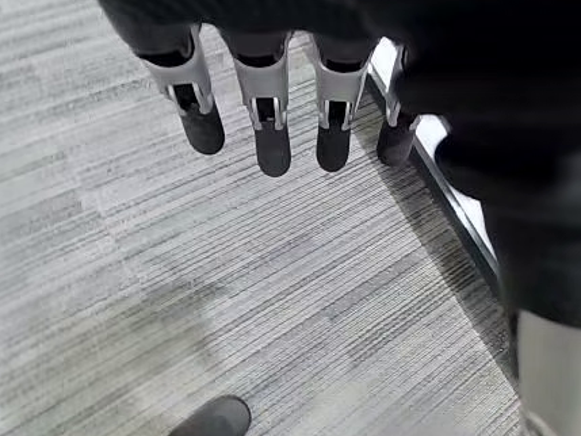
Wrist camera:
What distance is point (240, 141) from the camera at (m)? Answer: 0.604 m
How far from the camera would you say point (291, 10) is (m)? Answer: 0.073 m
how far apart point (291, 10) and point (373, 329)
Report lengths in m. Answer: 0.533 m
